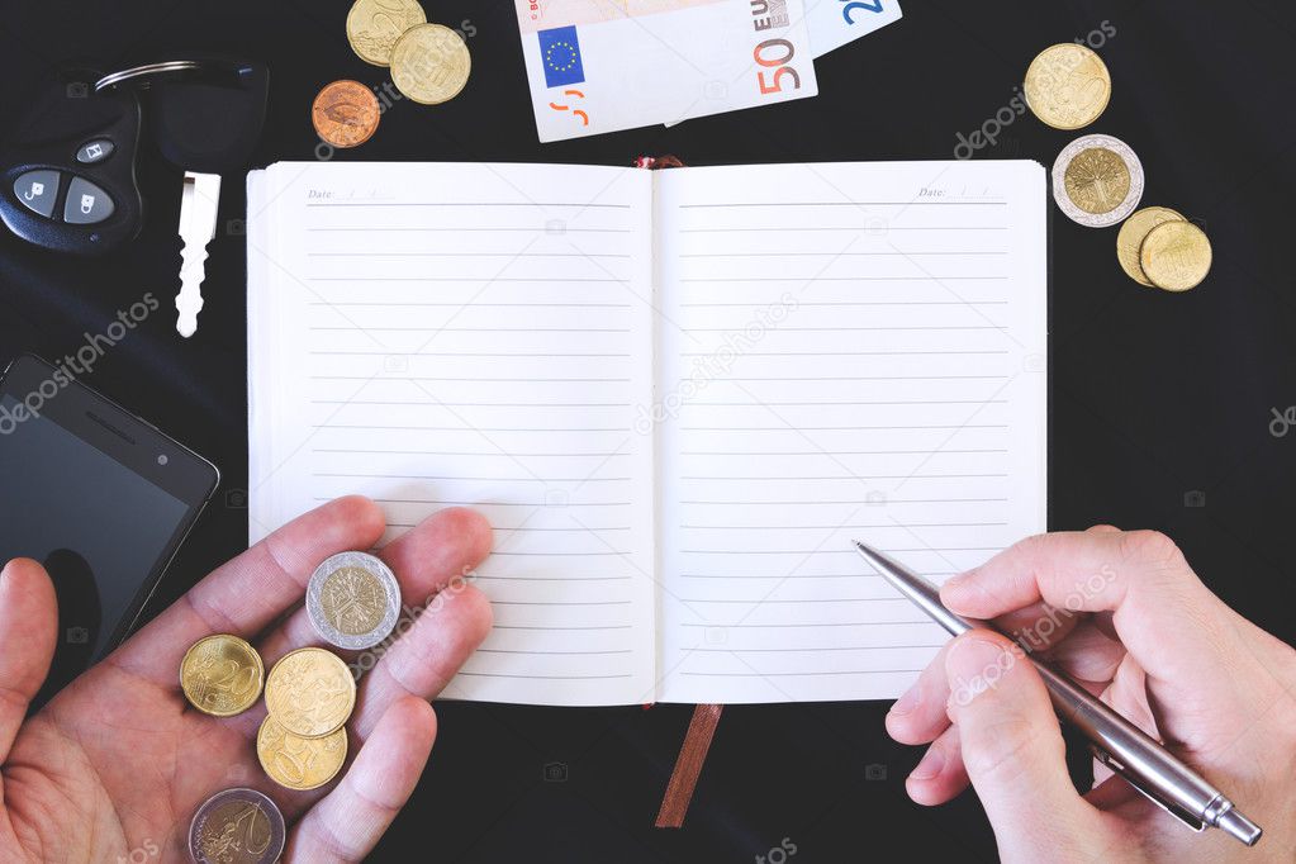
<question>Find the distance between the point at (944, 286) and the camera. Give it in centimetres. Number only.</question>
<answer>39.3</answer>
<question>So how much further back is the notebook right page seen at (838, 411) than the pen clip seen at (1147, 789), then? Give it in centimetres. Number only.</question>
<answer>7.3</answer>
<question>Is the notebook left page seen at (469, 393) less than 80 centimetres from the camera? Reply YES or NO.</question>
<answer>YES.</answer>
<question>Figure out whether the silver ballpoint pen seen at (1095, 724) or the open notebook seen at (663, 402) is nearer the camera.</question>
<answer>silver ballpoint pen</answer>
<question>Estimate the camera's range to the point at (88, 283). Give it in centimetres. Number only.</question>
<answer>39.9</answer>
